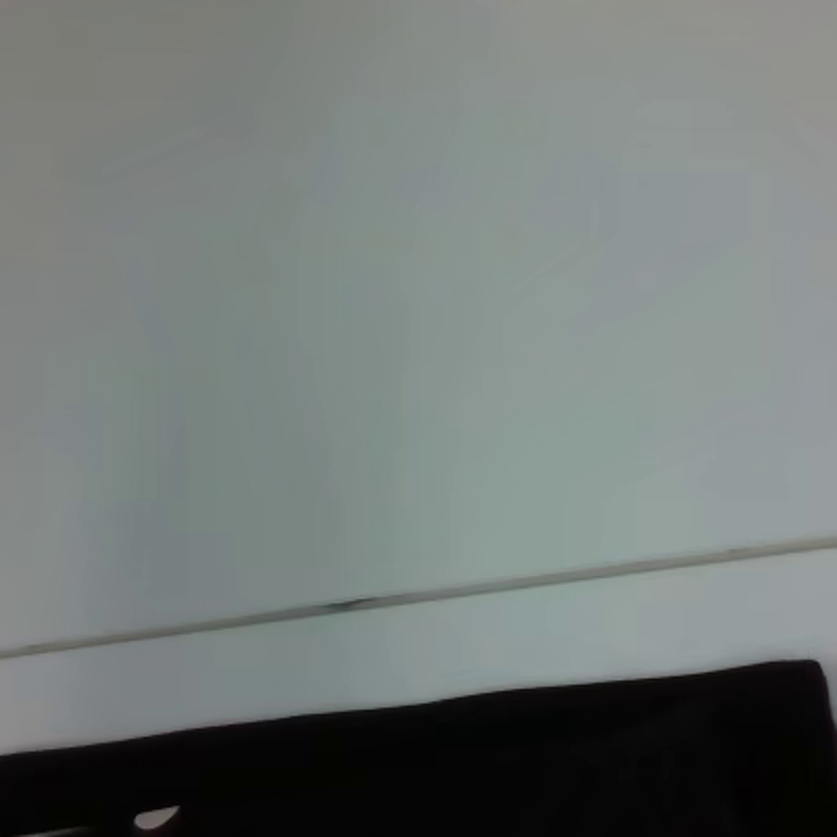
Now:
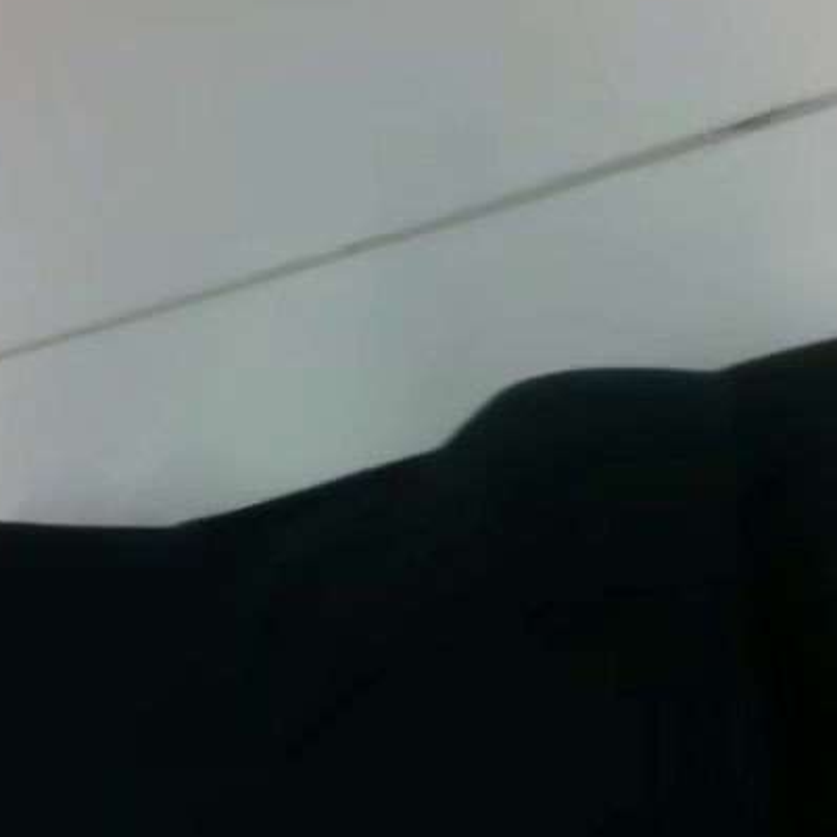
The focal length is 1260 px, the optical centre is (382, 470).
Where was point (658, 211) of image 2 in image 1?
[280, 669]
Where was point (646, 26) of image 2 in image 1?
[288, 502]
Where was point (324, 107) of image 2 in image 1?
[29, 511]
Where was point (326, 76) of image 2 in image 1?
[34, 481]
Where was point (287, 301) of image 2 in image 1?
out of view
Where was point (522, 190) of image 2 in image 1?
[181, 627]
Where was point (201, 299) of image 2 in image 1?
out of view
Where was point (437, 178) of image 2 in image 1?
[114, 600]
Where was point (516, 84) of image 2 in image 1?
[186, 529]
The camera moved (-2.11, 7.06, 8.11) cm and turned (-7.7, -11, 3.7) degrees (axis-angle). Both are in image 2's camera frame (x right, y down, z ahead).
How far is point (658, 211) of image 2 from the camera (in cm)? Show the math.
Match in image 1: (280, 669)
Lens distortion: small
Without the rotation = (280, 669) rotated by (7.7, 11, -3.7) degrees = (530, 496)
Parallax in y = 496 - 211 = 285 px
Pixels from centre = 496 - 470 = 26 px
Depth = (focal length * move down - pixels from centre * move ahead) / parallax = (1260 * 7.06 - 26 * 8.11) / 285 = (8895.6 - 210.86) / 285 = 8684.74 / 285 = 30.5 cm
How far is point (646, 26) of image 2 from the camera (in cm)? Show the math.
Match in image 1: (288, 502)
Lens distortion: small
Without the rotation = (288, 502) rotated by (7.7, 11, -3.7) degrees = (528, 330)
Parallax in y = 330 - 26 = 304 px
Pixels from centre = 330 - 470 = -140 px
Depth = (focal length * move down - pixels from centre * move ahead) / parallax = (1260 * 7.06 - (-140) * 8.11) / 304 = (8895.6 - (-1135.4)) / 304 = 10031 / 304 = 33.0 cm
